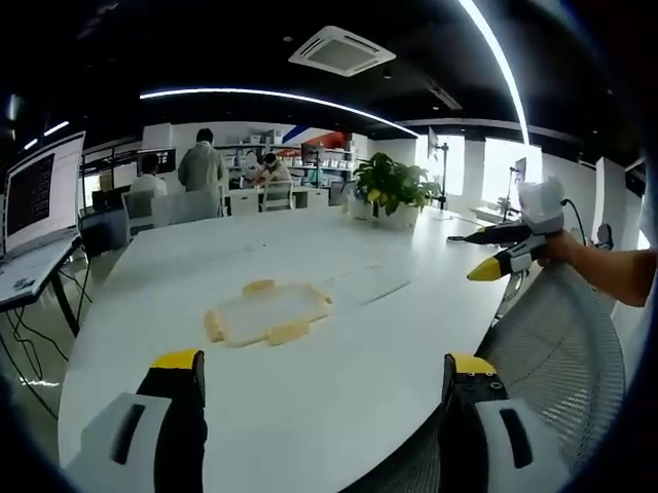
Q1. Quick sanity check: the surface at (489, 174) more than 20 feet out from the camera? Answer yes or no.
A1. No.

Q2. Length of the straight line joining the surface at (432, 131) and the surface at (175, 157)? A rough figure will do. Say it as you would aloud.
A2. Twelve feet.

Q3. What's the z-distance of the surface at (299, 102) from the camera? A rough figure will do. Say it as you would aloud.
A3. Fifteen feet.

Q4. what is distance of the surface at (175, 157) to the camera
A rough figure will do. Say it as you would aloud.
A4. Nine feet.

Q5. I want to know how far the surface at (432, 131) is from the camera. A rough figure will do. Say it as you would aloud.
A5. Six feet.

